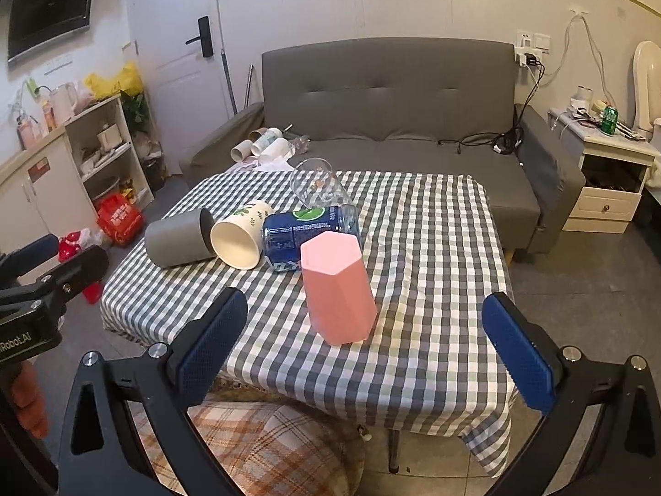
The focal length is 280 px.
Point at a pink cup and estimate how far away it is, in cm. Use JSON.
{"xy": [339, 297], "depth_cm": 21.6}
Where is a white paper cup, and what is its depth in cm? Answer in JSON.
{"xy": [235, 235], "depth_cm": 33.2}
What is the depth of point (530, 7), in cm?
85.1
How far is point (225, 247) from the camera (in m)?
0.339
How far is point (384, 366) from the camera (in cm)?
22.9
